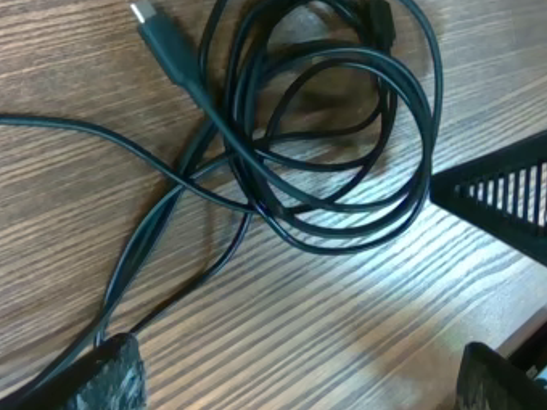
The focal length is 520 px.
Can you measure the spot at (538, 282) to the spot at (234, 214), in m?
0.306 m.
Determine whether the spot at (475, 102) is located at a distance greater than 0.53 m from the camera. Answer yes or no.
No.
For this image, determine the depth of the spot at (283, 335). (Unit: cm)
26.8 cm.
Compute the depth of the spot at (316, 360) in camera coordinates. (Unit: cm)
28.8 cm.
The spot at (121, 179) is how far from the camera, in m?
0.197 m.
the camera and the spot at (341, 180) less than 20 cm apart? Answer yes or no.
No.
